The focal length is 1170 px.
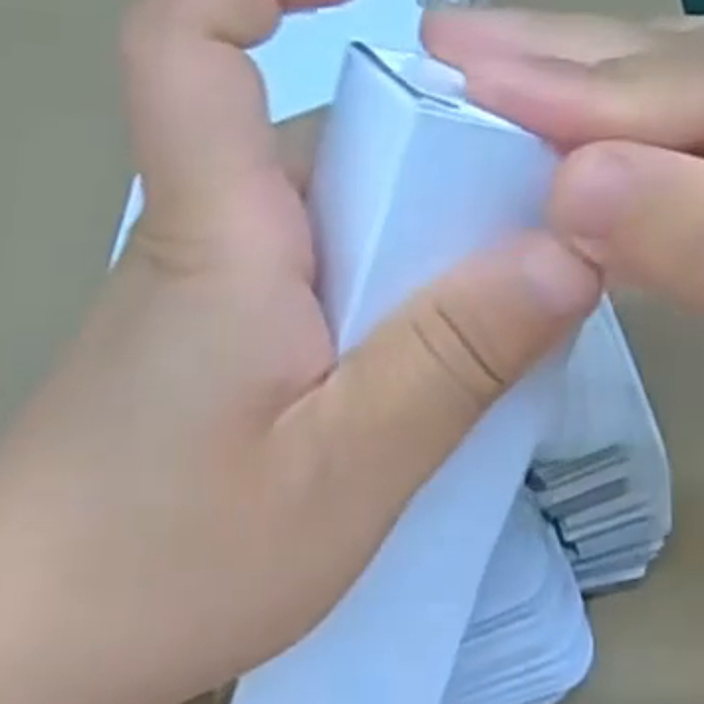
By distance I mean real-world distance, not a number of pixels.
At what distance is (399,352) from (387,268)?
13mm

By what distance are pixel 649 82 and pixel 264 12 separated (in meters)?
0.058

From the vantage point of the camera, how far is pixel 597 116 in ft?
0.540

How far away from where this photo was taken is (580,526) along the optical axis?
0.283m

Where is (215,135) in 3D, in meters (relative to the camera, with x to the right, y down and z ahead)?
(-0.019, -0.031, 0.168)

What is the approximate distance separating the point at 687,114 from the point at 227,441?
3.11 inches

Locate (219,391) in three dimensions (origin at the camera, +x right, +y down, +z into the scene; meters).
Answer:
(-0.017, 0.005, 0.163)

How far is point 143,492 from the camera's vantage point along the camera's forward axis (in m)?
0.161

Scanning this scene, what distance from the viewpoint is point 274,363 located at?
16.8cm

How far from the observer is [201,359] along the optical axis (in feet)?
0.537

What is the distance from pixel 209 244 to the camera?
0.167m

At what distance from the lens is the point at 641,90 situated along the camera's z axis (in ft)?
0.537

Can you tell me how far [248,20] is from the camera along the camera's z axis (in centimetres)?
17.3

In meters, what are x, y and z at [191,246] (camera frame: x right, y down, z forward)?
(-0.022, -0.015, 0.168)

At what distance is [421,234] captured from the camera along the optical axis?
171 millimetres
